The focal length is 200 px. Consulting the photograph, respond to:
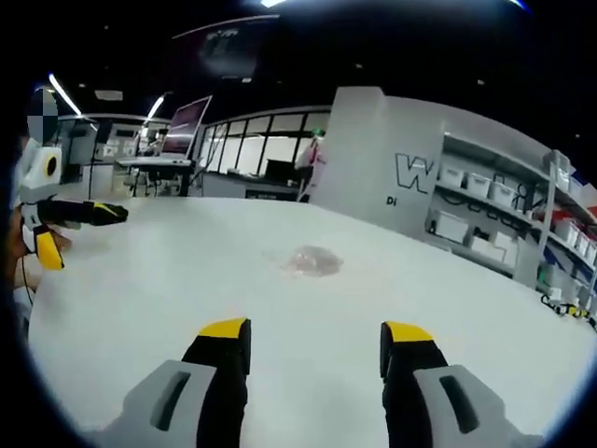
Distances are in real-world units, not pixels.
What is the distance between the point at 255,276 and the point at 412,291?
270mm

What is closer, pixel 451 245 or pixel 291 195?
pixel 451 245

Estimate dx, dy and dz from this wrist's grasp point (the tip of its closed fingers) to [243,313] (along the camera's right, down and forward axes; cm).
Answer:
(-7.9, 2.6, 5.1)

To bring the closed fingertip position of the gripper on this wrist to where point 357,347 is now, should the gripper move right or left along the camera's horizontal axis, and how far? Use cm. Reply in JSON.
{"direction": "right", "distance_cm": 3.4}

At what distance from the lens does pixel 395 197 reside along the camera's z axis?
254.2cm

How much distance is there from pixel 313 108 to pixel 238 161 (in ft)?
8.032

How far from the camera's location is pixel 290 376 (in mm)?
119

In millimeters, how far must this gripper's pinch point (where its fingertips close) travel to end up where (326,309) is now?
100

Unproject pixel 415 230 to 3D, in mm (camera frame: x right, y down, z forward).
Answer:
(1424, -35, 2423)

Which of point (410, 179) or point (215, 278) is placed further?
point (410, 179)

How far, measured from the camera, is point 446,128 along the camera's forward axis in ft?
6.629

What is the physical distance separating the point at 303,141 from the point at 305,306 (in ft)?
13.571

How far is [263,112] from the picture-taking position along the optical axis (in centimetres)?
418.9

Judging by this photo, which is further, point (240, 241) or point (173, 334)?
point (240, 241)

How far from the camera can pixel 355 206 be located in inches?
109.44

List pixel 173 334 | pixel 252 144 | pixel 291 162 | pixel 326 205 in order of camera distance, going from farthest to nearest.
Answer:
1. pixel 252 144
2. pixel 291 162
3. pixel 326 205
4. pixel 173 334

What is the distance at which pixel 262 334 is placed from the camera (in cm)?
15.8

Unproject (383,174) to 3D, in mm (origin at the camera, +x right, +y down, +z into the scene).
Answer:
(1034, -834, 2583)

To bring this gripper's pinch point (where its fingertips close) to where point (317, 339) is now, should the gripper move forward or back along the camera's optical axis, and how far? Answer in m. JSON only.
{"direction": "forward", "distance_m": 0.041}

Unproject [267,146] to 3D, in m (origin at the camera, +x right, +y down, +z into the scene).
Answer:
(-1.051, -2.075, 4.314)

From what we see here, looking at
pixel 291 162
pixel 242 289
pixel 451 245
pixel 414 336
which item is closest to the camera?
pixel 414 336

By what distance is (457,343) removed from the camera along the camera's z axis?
0.172m

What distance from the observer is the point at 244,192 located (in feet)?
7.211

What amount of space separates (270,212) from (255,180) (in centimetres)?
194.2

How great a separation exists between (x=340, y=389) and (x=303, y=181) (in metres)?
2.850

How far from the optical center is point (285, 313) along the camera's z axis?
19.7 centimetres

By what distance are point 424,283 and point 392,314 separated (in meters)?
0.186
